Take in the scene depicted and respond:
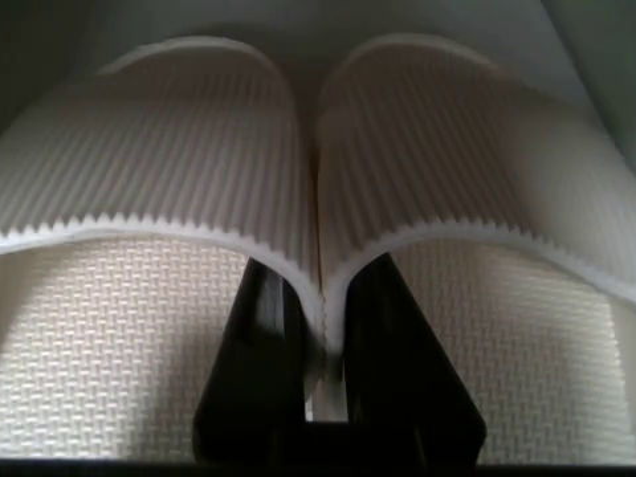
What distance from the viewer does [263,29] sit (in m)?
0.261

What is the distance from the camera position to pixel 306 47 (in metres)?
0.265

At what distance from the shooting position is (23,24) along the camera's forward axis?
0.773ft

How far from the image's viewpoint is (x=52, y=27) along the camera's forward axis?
24.0 cm

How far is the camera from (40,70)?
235 millimetres

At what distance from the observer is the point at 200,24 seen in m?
0.256

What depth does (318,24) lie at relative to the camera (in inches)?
10.43
